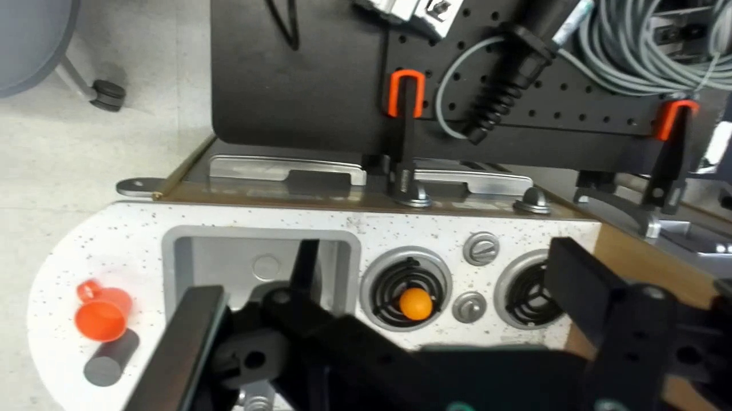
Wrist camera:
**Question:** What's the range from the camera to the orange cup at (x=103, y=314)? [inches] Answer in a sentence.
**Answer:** From the viewpoint of this photo, the orange cup at (x=103, y=314) is 19.6 inches away.

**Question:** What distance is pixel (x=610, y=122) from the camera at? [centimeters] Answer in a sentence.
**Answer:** From the viewpoint of this photo, pixel (x=610, y=122) is 38.6 centimeters away.

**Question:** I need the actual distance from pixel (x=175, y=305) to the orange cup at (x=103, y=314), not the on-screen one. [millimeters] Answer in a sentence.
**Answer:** The direct distance between pixel (x=175, y=305) and the orange cup at (x=103, y=314) works out to 78 millimeters.

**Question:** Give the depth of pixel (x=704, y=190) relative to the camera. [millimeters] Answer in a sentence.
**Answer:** Pixel (x=704, y=190) has a depth from the camera of 1284 millimeters.

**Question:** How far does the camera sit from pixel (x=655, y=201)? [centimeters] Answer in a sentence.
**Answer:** In this image, the depth of pixel (x=655, y=201) is roughly 39.6 centimeters.

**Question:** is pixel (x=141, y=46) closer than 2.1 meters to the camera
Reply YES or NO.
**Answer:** YES.

